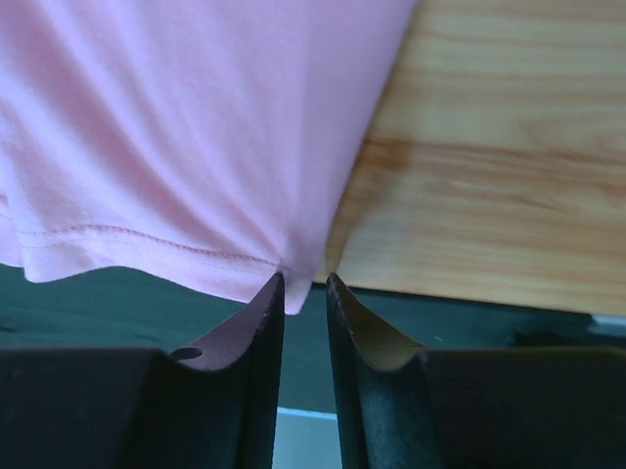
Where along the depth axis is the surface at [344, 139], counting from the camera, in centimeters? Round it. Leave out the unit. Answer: 11
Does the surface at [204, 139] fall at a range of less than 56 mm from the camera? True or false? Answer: false
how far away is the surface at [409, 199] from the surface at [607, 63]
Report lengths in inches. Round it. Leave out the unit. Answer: 2
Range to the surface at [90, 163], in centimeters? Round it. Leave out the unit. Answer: 11
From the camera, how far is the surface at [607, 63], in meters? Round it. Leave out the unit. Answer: 0.09
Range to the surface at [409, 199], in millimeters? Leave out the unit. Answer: 122
